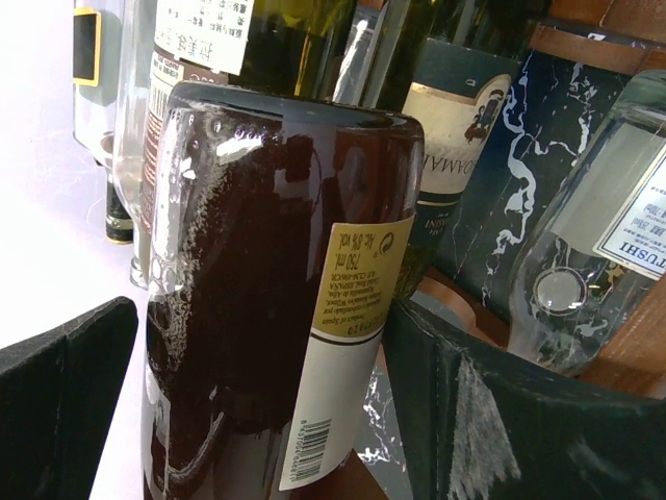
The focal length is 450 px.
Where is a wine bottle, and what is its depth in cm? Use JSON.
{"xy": [289, 172], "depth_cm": 9.4}
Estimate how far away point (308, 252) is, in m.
0.102
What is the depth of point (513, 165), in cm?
36.6
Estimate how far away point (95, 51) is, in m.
0.311
